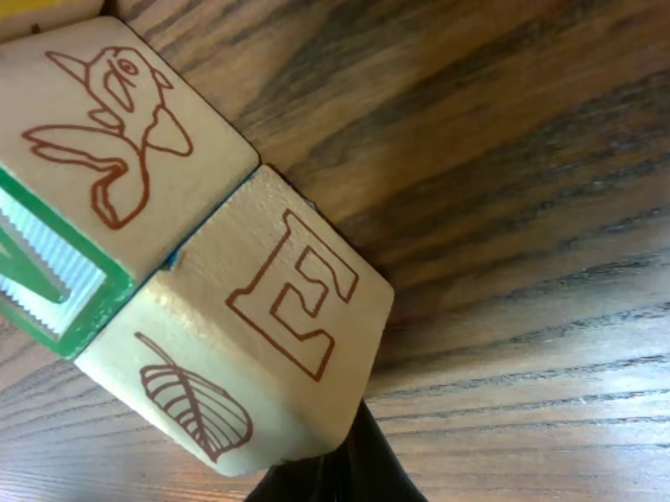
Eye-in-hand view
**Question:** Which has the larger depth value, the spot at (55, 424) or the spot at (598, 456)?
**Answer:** the spot at (55, 424)

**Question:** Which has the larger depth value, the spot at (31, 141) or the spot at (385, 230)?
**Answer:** the spot at (385, 230)

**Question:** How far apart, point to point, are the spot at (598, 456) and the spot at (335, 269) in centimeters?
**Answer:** roughly 6.6 centimeters

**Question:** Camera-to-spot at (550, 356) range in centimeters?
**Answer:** roughly 7.7 centimeters

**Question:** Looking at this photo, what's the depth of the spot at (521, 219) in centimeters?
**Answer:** roughly 6.4 centimeters

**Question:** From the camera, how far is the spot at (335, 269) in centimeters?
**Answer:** roughly 7.2 centimeters

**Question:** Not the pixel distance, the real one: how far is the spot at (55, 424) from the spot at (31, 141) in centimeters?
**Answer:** roughly 17.4 centimeters

